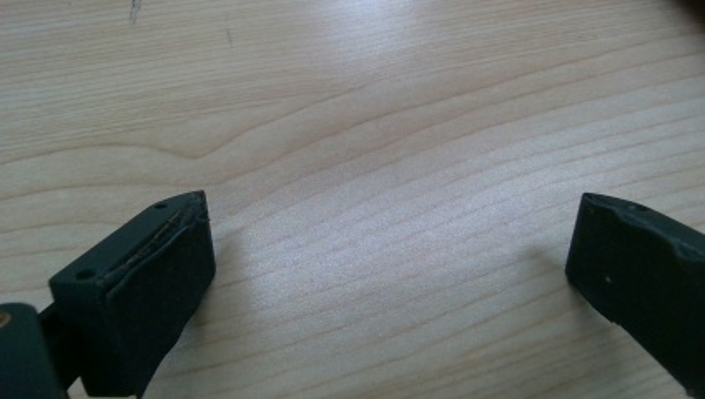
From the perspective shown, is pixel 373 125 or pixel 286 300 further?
pixel 373 125

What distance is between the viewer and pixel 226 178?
108mm

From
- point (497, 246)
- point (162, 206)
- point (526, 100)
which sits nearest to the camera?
point (162, 206)

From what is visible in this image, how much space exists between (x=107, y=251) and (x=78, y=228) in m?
0.053

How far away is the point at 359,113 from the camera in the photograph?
118 mm

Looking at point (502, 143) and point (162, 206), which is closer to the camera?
point (162, 206)

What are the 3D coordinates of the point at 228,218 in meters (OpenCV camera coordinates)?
(-0.035, 0.005, 0.103)

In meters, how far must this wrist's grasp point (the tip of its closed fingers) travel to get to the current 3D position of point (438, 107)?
0.038

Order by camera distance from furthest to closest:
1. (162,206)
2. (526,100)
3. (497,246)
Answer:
1. (526,100)
2. (497,246)
3. (162,206)

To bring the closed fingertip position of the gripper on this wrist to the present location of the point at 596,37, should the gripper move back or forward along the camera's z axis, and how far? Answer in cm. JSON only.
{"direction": "forward", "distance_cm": 1.9}

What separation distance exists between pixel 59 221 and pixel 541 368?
13.5cm

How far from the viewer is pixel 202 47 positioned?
0.430 feet

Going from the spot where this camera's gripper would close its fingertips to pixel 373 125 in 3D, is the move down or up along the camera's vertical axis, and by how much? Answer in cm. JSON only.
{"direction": "up", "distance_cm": 2.6}

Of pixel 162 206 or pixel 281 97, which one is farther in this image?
pixel 281 97

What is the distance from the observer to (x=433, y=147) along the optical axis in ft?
0.368

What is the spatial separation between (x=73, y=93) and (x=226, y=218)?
7.5 centimetres

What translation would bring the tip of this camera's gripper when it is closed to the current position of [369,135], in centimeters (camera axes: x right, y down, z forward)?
(-0.4, -2.2, 0.2)

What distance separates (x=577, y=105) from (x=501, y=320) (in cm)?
7.7

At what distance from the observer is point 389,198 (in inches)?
4.13

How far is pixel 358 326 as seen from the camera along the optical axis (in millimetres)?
90

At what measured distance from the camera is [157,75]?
0.125m

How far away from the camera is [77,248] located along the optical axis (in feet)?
0.328

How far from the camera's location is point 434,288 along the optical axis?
94mm

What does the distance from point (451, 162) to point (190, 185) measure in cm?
7.9

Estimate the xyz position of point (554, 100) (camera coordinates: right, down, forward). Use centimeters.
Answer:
(6.7, -3.3, 11.9)

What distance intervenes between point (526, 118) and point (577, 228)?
0.052 m

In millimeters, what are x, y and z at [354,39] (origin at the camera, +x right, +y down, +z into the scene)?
(1, -59, 132)
